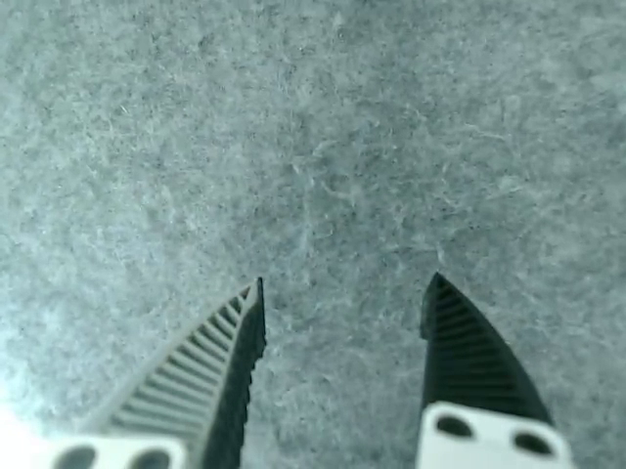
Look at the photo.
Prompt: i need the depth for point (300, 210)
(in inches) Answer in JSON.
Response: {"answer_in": 6.8}

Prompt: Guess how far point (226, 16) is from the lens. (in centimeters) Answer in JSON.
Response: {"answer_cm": 18.1}

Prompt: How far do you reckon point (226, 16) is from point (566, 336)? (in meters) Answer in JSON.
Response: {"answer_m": 0.183}

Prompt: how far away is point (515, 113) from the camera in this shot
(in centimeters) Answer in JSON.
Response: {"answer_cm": 17.5}

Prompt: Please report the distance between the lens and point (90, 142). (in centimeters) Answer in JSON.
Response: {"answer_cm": 17.8}

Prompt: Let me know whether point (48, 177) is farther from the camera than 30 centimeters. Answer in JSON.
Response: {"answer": false}

